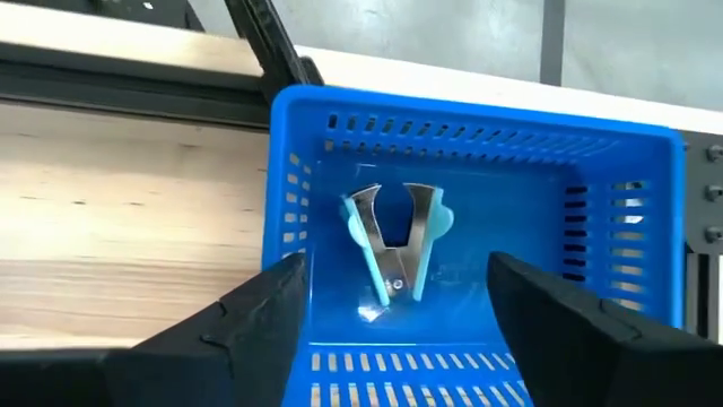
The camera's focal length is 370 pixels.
> If the camera had to face away from the blue slotted plastic bin @ (566, 153), which way would it rotate, left or right?
left
> Is the blue slotted plastic bin @ (566, 153) closest to the left or right edge of the photo?
right
